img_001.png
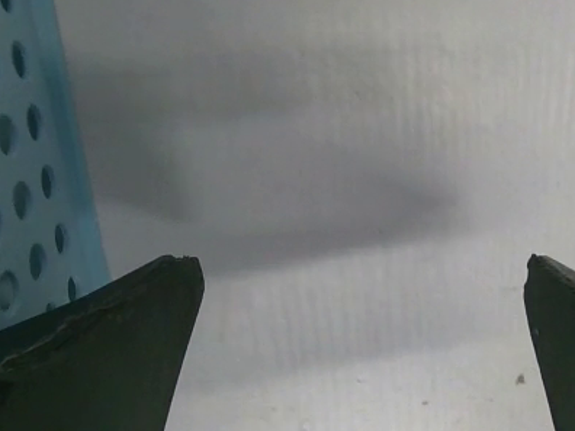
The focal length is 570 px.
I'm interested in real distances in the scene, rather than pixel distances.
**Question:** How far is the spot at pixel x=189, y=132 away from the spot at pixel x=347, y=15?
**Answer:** about 5.4 centimeters

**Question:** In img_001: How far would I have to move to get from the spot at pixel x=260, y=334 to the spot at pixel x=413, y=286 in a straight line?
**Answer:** about 5.0 centimeters

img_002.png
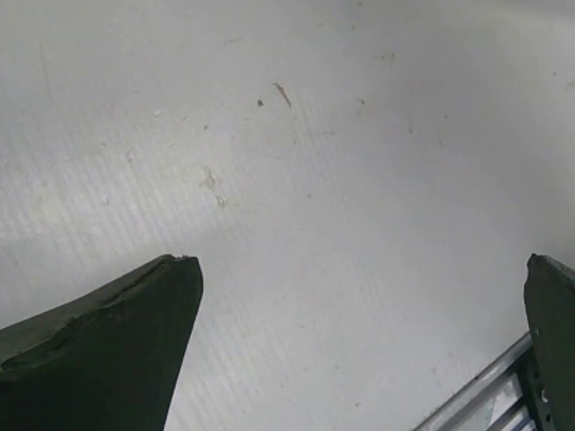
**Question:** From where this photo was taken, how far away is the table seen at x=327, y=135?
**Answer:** about 34.2 centimeters

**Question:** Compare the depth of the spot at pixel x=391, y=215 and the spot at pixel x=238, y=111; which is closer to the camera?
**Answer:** the spot at pixel x=238, y=111

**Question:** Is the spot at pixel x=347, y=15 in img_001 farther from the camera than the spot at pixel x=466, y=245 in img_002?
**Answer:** no

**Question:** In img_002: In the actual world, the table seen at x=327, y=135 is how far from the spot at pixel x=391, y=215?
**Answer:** about 6.9 centimeters

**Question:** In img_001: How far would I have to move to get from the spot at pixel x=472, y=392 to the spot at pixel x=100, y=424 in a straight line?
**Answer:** about 13.4 centimeters

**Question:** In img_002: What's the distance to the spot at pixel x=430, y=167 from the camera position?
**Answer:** about 38.3 centimeters

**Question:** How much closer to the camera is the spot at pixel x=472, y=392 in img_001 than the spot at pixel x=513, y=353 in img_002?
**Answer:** 23.3 centimeters

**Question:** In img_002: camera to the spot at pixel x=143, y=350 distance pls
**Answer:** about 12.3 centimeters

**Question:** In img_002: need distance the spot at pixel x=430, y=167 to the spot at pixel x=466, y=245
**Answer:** about 6.5 centimeters

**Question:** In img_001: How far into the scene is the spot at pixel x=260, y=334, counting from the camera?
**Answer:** about 18.0 centimeters

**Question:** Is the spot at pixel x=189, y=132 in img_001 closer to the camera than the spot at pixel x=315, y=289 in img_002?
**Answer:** yes

